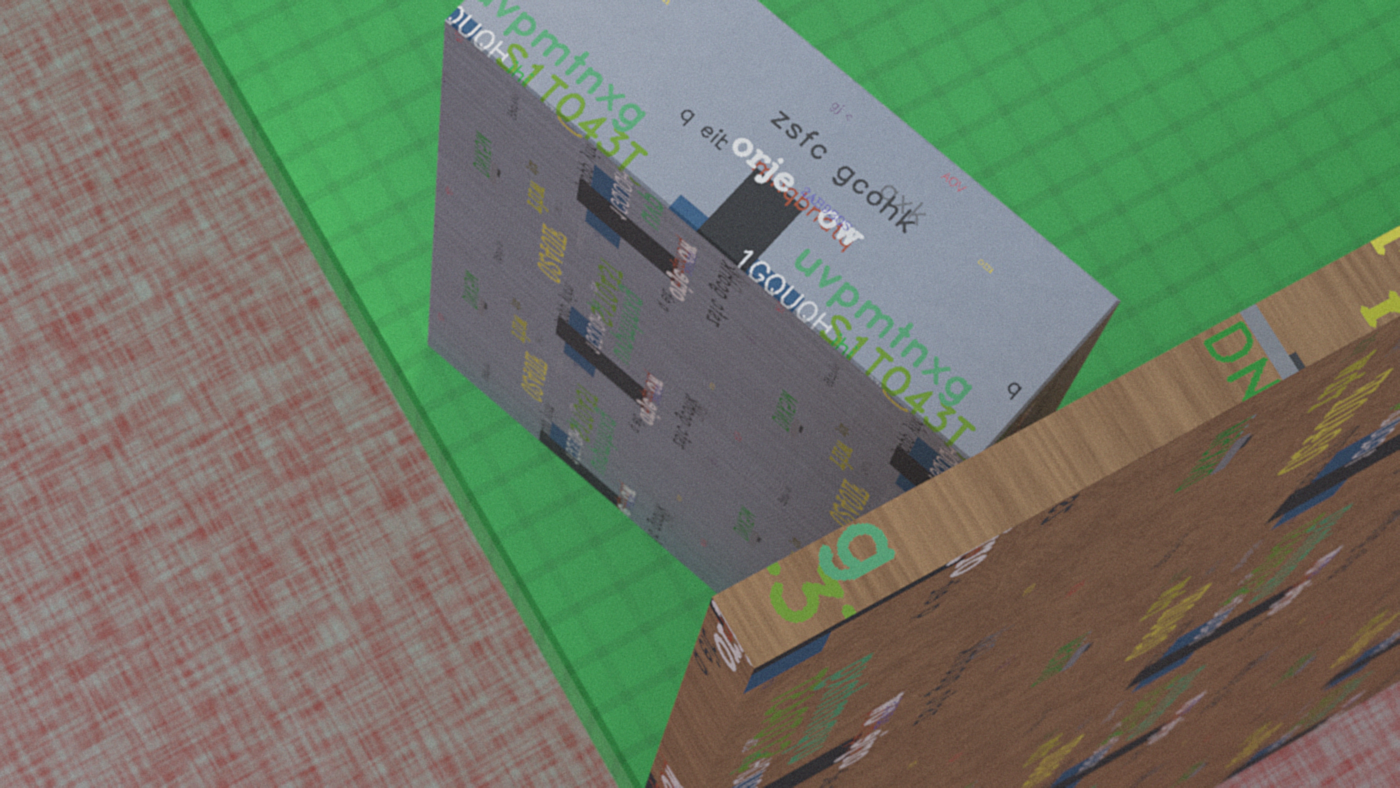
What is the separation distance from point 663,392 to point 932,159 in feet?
0.469

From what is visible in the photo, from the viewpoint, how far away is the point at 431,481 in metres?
2.031

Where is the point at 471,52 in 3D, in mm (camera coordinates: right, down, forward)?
(-59, -89, 948)

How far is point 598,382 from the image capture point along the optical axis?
108.8 centimetres

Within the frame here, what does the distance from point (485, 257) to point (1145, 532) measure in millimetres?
213

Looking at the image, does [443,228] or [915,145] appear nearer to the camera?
[915,145]

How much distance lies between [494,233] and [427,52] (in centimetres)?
18.8

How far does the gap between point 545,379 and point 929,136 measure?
182 millimetres

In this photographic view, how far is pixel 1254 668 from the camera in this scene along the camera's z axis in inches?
60.03

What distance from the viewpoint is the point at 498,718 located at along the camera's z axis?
1.992 metres

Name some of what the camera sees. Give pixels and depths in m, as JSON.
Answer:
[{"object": "box", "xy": [728, 273], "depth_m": 0.938}]

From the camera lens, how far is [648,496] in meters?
1.142

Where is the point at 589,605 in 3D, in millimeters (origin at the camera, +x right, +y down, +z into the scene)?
(-35, 68, 1167)

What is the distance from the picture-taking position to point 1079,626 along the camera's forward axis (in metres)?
1.109

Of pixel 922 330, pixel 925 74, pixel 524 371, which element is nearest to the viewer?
pixel 922 330

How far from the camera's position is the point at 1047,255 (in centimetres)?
93.7

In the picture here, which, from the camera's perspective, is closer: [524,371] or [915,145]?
[915,145]

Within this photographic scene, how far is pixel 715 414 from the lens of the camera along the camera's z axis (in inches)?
40.68
